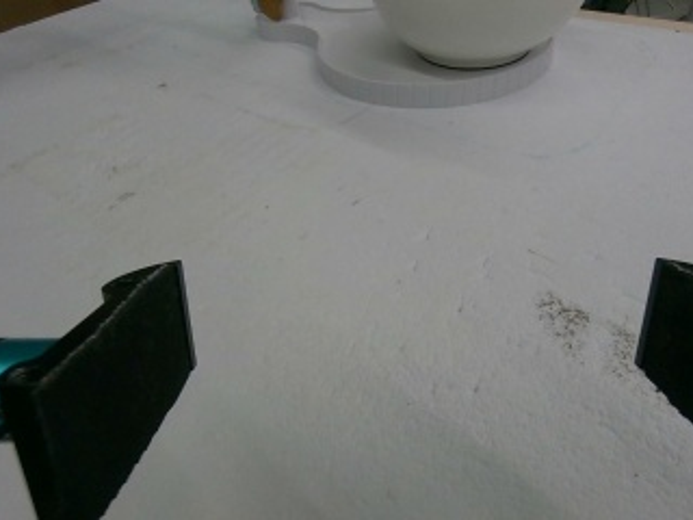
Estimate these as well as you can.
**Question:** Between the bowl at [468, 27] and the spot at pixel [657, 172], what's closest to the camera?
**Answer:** The spot at pixel [657, 172]

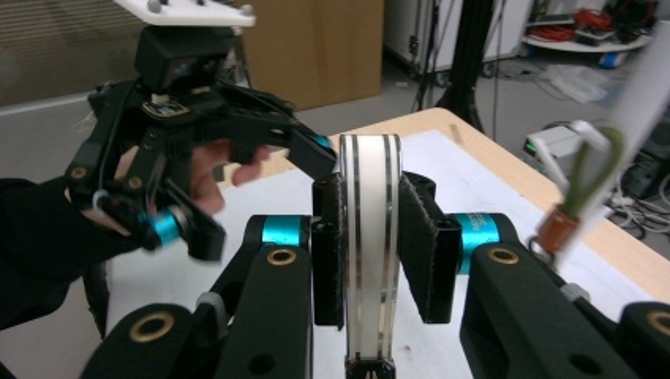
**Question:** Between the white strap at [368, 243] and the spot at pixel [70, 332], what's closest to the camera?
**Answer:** The white strap at [368, 243]

